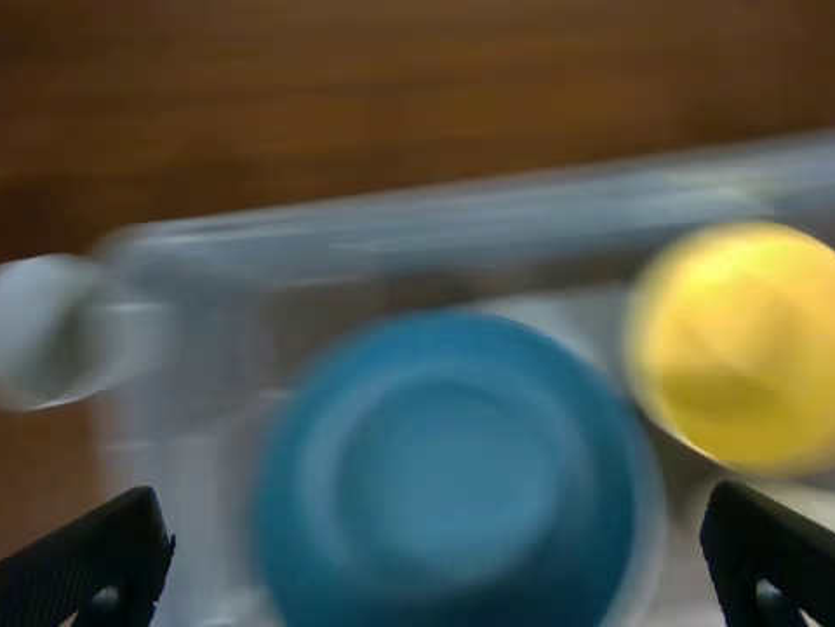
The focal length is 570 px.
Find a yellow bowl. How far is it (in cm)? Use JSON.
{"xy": [759, 338], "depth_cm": 32.0}
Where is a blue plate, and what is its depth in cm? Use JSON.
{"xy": [461, 481], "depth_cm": 33.0}
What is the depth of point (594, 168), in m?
0.352
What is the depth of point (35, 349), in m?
0.321
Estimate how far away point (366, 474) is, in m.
0.331
